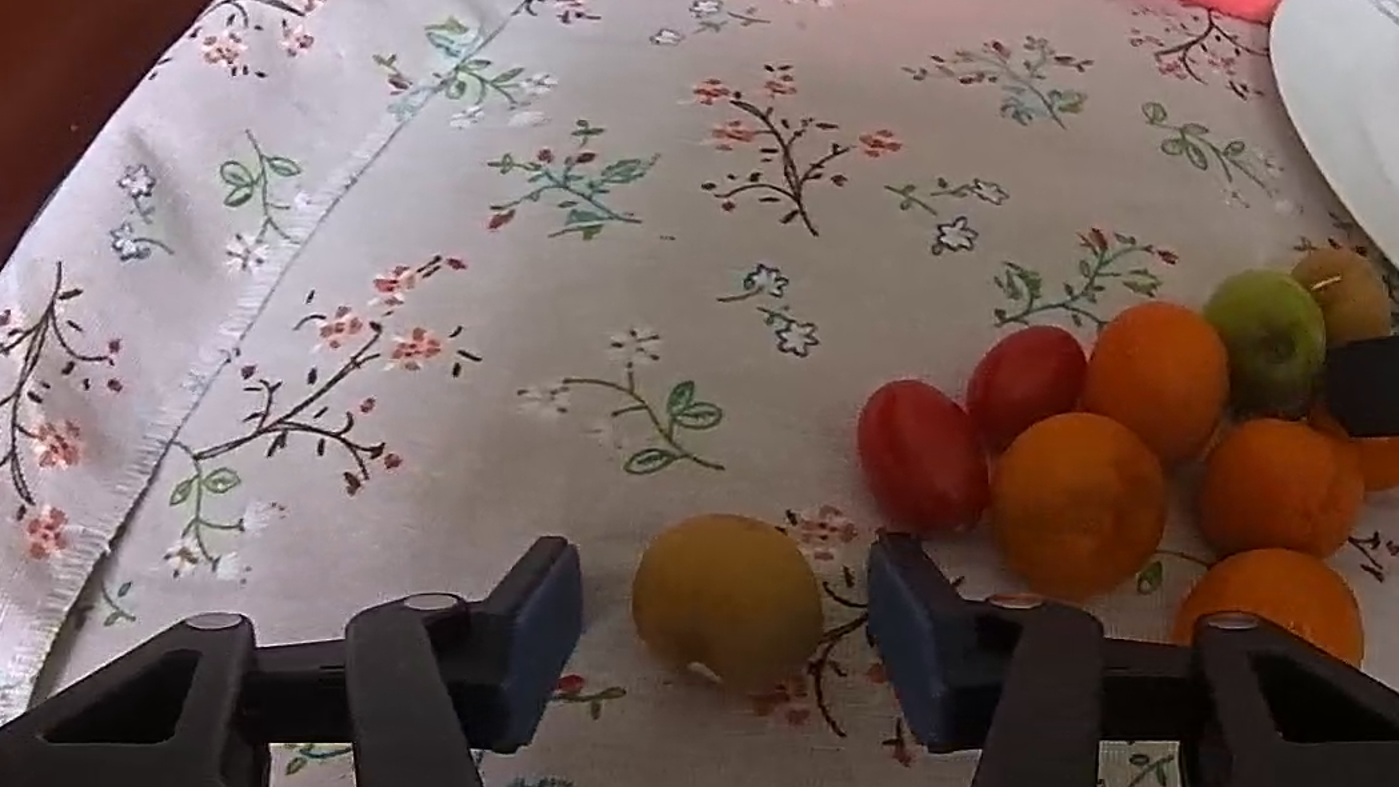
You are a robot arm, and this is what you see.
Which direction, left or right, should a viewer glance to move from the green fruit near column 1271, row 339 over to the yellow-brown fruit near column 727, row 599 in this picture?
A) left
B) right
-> A) left
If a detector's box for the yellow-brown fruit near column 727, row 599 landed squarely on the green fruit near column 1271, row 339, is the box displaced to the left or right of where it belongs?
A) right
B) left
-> A) right
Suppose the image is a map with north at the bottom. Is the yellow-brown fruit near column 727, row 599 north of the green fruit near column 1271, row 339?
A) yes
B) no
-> A) yes
